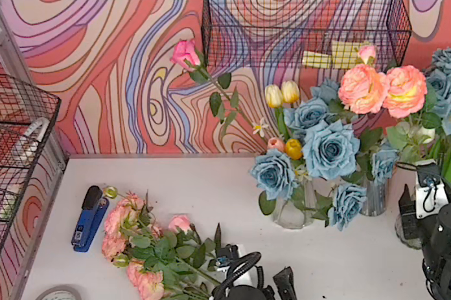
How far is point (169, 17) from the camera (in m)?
0.984
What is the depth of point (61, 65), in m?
1.059
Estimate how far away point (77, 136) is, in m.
1.217
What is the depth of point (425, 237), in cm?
74.7
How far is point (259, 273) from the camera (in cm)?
73.4
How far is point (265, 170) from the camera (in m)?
0.791
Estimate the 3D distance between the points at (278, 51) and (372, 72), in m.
0.401
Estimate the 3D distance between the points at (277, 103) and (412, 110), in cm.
28.8
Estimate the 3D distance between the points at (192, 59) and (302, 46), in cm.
30.5
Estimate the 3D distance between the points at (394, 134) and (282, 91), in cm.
25.2
